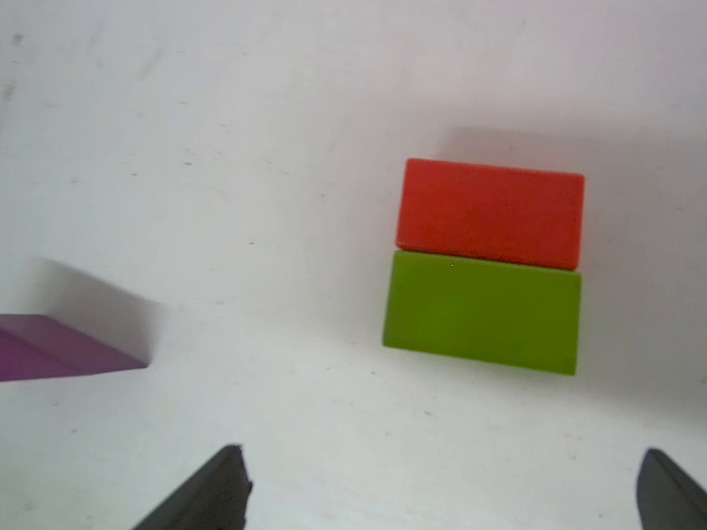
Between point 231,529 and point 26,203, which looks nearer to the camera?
point 231,529

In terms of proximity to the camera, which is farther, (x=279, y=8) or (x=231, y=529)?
(x=279, y=8)

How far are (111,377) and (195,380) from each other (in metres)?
0.039

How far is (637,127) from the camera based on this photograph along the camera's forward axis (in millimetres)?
150

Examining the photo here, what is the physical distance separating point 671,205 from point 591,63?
0.201 feet

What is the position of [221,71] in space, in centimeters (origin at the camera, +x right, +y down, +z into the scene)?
(-5.9, -8.4, 21.0)

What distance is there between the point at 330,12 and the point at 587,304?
161 millimetres

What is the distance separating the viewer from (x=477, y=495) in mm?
157

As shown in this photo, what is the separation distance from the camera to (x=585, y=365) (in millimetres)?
149

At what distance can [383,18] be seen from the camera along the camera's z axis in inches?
7.37

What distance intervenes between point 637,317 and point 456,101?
10.5cm

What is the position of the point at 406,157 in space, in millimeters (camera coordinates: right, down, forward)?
(23, -42, 177)

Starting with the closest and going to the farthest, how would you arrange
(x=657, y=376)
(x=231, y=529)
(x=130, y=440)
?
(x=231, y=529)
(x=657, y=376)
(x=130, y=440)

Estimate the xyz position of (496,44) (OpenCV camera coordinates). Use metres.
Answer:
(0.061, -0.087, 0.170)

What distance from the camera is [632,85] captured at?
0.151 meters

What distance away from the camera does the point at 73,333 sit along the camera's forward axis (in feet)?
0.690

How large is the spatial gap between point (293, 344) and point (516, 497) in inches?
3.87

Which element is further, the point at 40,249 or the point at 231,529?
the point at 40,249

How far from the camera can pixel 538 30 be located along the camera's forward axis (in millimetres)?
165

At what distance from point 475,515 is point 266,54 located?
19.7 cm

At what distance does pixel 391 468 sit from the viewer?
0.549ft

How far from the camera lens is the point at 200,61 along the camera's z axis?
214mm

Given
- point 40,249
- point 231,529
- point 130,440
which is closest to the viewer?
point 231,529
